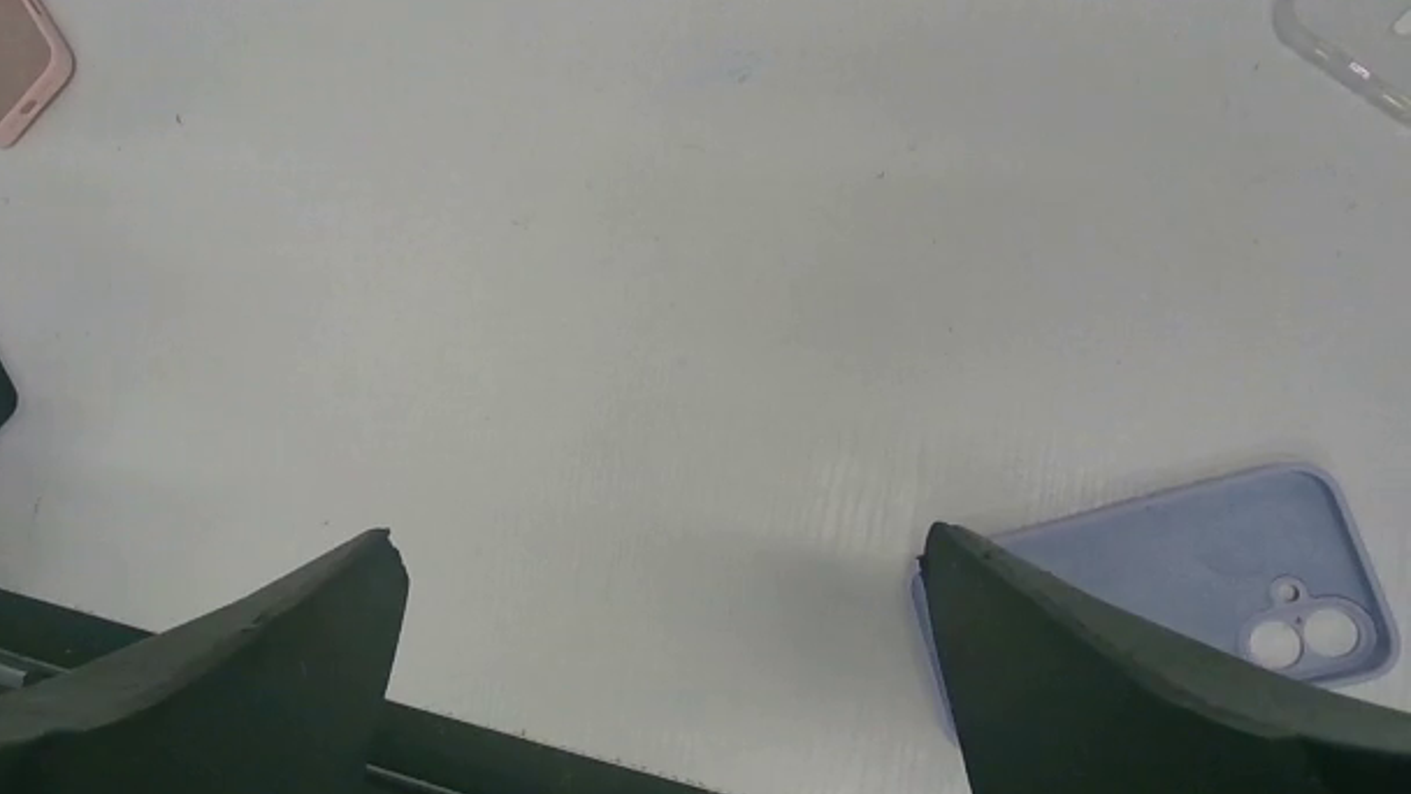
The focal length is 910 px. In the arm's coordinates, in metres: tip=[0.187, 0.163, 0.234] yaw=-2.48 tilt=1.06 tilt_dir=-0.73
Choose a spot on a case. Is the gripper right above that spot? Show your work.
Case: pixel (1249, 562)
Where the gripper would land: (839, 565)
Gap right in the image ≈ 0.143 m
Gap up in the image ≈ -0.001 m
Image right, in the arm's axes = (cos(yaw), sin(yaw)) = (cos(-2.48), sin(-2.48)) = (-0.789, -0.614)
Image up, in the arm's axes = (-sin(yaw), cos(yaw)) = (0.614, -0.789)
Move = gap right · image right + gap up · image up = 0.143 · (-0.789, -0.614) + (-0.001) · (0.614, -0.789) = (-0.113, -0.087) m
New position = tip + move = (0.187, 0.163) + (-0.113, -0.087) = (0.074, 0.076) m
Distance to move = √((-0.113)² + (-0.087)²) = 0.143 m
Lined up (within 0.02 m)? 0.143 ≥ 0.02, so no
